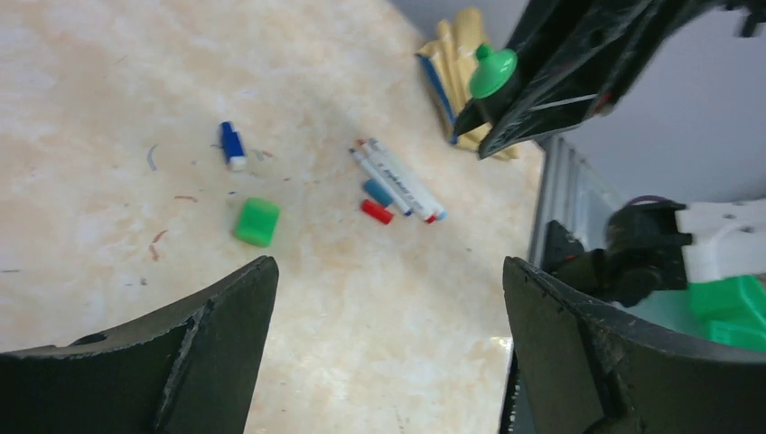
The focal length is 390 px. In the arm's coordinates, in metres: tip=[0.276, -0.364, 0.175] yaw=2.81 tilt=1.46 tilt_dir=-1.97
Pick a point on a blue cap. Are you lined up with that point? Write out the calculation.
Blue cap: pixel (370, 185)
Going straight down, the gripper lands at: (271, 356)
Error right in the image ≈ 0.067 m
Error up in the image ≈ 0.165 m
Image right, in the arm's axes = (cos(yaw), sin(yaw)) = (cos(2.81), sin(2.81)) = (-0.946, 0.326)
Image up, in the arm's axes = (-sin(yaw), cos(yaw)) = (-0.326, -0.946)
Move = error right × image right + error up × image up = 0.067 × (-0.946, 0.326) + 0.165 × (-0.326, -0.946) = (-0.117, -0.134) m
Goal = tip + move = (0.276, -0.364) + (-0.117, -0.134) = (0.159, -0.498) m
Distance to move = √((-0.117)² + (-0.134)²) = 0.178 m
Lined up (within 0.02 m)? 0.178 ≥ 0.02, so no
